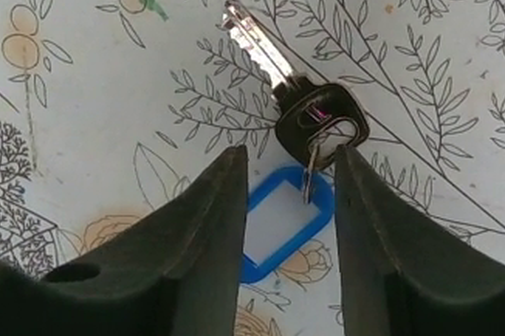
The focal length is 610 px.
distance, fingertips to the key @ column 322, row 120 - 2 cm
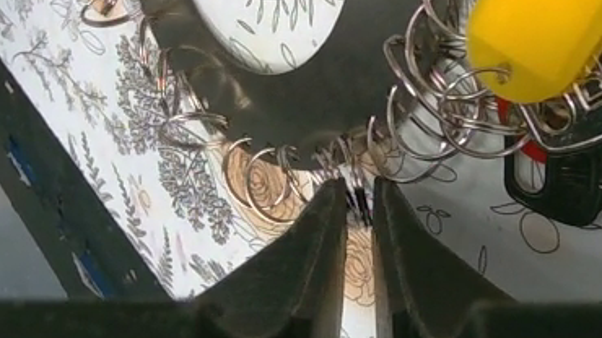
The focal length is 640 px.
distance, fingertips to the dark-headed key @ column 597, row 179 - 6 cm
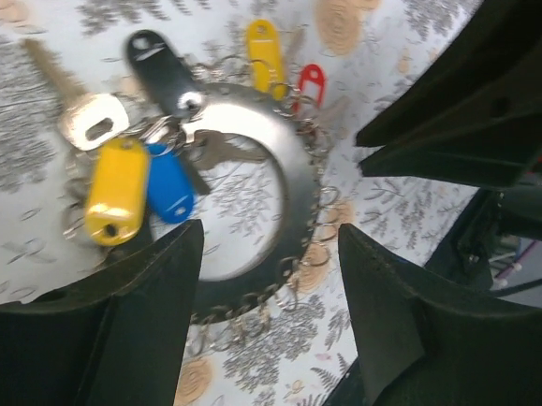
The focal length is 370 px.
distance, fingertips to the blue plastic tag @ column 170, row 193 - 6 cm
